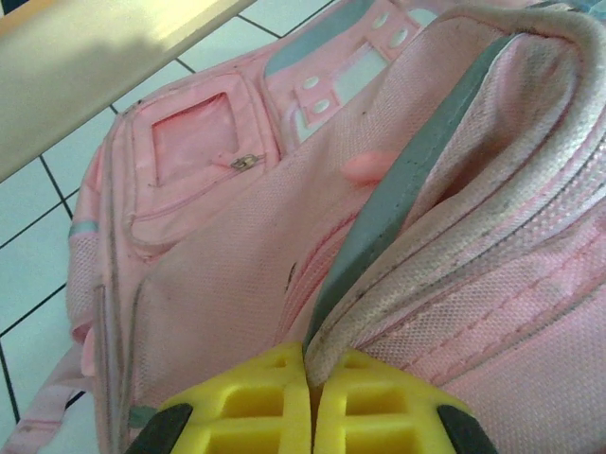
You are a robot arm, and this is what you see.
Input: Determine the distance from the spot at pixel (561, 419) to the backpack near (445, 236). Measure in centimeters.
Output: about 5.7 cm
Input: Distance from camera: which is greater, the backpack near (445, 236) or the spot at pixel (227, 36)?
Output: the spot at pixel (227, 36)
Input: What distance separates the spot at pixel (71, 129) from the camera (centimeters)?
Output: about 45.1 cm
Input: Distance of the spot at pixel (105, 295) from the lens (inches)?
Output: about 9.6 in
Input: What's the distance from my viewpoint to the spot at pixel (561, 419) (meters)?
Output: about 0.092 m
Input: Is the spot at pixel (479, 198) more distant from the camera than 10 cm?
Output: nope
